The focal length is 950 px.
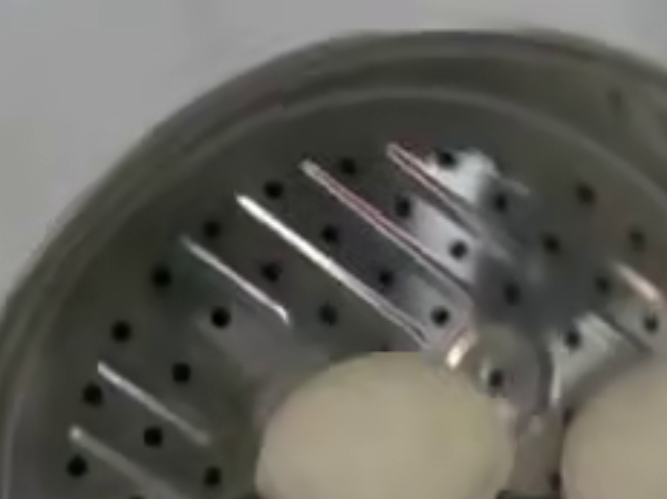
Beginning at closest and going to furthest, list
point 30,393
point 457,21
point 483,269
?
point 30,393, point 483,269, point 457,21

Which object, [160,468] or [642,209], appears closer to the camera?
[160,468]

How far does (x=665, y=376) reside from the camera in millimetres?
330

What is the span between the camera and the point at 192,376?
32.2 centimetres

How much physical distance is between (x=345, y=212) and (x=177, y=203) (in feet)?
0.189

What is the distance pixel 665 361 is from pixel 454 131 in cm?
11.3

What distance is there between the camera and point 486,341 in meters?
0.341

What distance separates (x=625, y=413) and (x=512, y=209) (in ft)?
0.269

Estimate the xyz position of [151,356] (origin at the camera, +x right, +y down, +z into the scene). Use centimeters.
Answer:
(-6.1, 3.6, 32.0)

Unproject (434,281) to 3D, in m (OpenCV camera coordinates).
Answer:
(0.036, 0.012, 0.338)

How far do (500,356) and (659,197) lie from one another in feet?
0.274

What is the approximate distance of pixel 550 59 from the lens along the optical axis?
0.904 feet

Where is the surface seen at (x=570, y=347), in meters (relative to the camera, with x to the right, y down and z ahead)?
(0.087, 0.036, 0.346)

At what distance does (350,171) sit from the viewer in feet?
1.098

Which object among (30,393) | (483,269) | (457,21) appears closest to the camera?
(30,393)

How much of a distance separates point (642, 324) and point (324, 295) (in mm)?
120

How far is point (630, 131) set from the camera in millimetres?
324

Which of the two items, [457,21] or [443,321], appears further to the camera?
[457,21]

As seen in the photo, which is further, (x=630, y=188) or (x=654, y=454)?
(x=630, y=188)

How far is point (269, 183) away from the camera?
1.079ft

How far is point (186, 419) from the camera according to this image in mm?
321

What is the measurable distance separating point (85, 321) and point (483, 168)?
0.487 ft

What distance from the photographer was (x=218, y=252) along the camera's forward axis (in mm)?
324
